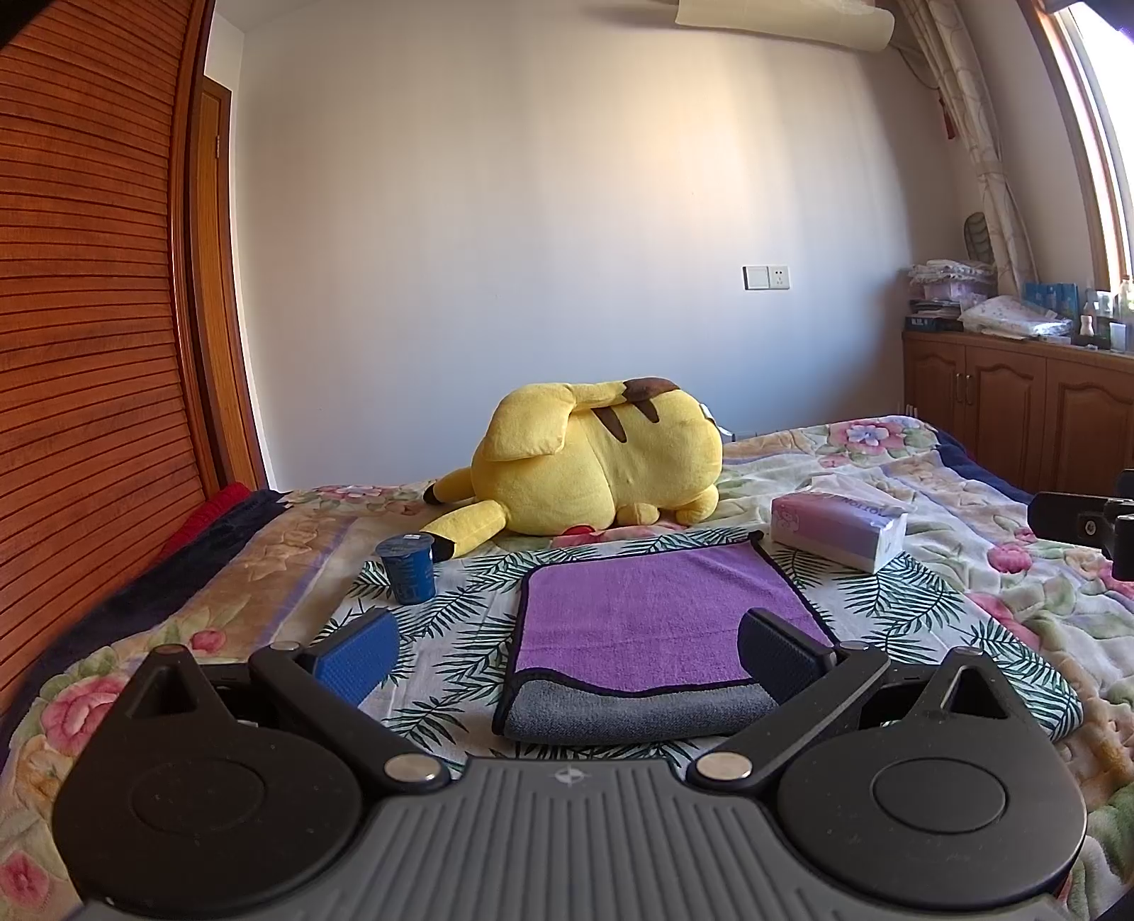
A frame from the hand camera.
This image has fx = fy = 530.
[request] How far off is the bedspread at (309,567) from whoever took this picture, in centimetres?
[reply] Approx. 66.9 cm.
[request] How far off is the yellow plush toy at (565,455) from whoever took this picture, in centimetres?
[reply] Approx. 74.8 cm.
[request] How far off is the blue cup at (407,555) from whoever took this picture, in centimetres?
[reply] Approx. 54.9 cm.
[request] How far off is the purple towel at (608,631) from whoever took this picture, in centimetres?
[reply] Approx. 47.4 cm.
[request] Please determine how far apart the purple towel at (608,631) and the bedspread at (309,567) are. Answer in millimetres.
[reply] Approx. 447 mm.
